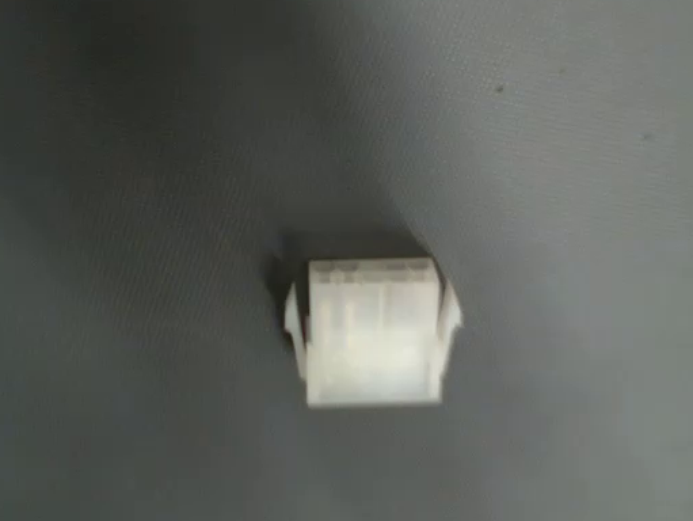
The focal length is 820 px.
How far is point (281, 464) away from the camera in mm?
175

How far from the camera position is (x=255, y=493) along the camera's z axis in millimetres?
178

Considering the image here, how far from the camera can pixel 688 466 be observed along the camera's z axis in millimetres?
183

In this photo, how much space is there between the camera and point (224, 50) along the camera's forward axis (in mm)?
138

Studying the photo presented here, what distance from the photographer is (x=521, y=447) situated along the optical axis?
0.581 ft

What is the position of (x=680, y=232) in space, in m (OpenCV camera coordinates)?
(0.064, -0.005, 0.158)

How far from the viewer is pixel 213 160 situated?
0.146 meters

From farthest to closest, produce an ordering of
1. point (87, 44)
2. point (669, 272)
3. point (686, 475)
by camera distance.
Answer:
point (686, 475) → point (669, 272) → point (87, 44)

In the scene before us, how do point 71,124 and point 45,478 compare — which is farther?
point 45,478

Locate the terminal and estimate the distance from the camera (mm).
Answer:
(374, 331), 150 mm

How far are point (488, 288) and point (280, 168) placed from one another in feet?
0.154

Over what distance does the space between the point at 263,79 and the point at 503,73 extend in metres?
0.041

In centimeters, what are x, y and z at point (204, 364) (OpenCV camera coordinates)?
(-2.8, 2.1, 16.3)

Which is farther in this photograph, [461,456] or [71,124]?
[461,456]

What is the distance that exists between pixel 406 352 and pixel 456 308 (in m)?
0.012

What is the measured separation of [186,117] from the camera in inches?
5.60

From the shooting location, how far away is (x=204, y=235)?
0.152 metres

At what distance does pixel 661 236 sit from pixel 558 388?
3.8cm
